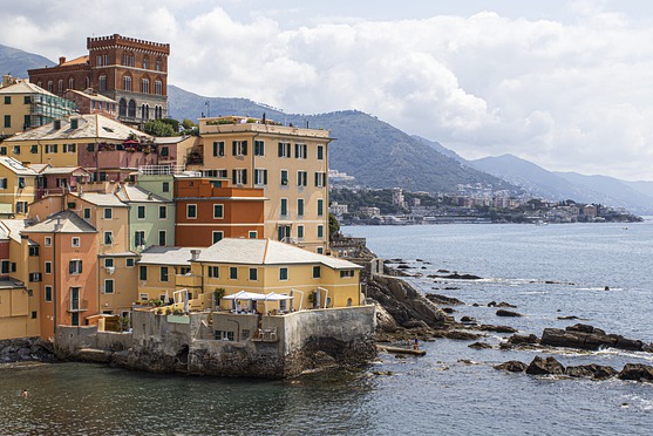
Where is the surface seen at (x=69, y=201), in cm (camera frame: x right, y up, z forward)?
(-2196, 145, 7524)

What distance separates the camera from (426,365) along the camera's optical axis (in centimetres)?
7274

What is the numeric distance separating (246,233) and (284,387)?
803 inches

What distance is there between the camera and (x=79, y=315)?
72370 millimetres

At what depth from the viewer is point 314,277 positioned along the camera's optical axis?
7030 cm

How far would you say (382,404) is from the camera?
5979 cm

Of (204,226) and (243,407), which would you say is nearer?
(243,407)

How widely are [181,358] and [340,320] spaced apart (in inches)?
495

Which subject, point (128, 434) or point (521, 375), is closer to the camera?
point (128, 434)

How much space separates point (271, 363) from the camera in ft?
211

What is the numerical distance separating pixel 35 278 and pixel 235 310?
17.6m

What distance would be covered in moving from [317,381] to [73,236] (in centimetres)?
2372

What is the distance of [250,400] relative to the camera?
59494 mm

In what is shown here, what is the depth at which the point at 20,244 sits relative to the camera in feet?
235

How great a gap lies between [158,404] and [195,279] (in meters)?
13.9

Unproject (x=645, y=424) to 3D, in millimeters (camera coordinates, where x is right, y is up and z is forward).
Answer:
(20263, -13150, 56479)

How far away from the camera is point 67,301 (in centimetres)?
7178

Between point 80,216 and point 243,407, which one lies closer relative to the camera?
point 243,407

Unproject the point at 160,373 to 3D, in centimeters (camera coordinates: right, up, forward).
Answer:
(-1255, -1171, 6650)

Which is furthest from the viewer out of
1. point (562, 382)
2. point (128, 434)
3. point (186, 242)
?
point (186, 242)

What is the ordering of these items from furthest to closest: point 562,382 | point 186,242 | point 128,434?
point 186,242, point 562,382, point 128,434

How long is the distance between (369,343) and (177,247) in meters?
19.4

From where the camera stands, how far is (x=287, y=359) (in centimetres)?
6440
